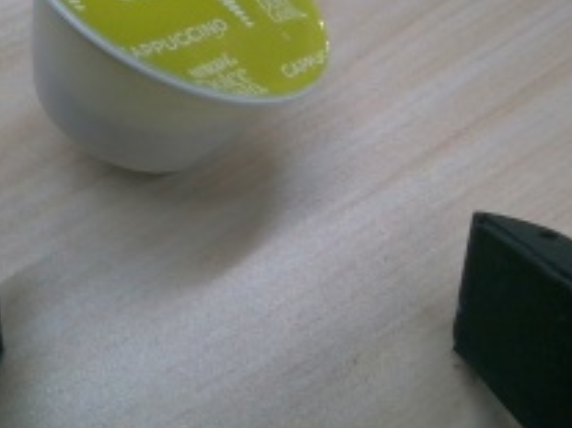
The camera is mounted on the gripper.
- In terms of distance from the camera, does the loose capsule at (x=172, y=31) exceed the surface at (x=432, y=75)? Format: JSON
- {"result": false}
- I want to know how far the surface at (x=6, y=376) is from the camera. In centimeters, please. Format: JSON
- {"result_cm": 9.4}
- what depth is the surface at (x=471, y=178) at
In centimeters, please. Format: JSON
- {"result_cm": 12.9}
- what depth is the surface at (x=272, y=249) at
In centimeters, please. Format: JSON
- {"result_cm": 11.4}
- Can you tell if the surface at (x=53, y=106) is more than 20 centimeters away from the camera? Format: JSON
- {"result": false}
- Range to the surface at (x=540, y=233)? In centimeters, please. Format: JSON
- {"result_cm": 8.8}
